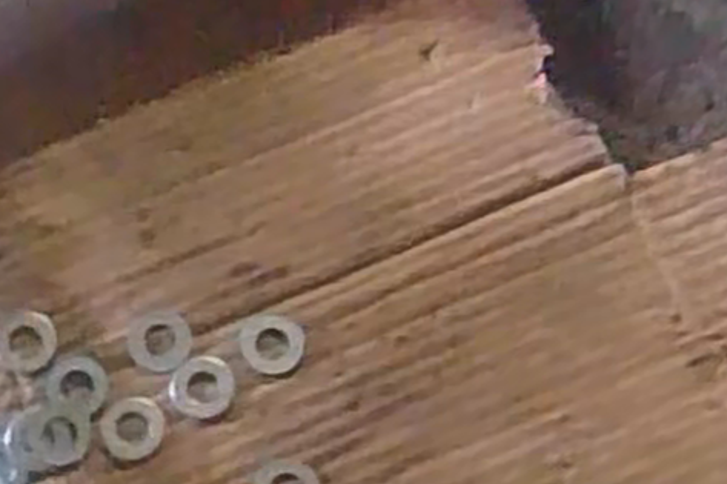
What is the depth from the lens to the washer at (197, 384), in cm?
47.9
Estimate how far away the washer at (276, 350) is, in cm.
48.3
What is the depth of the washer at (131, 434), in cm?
48.5
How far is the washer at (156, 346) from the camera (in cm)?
48.4
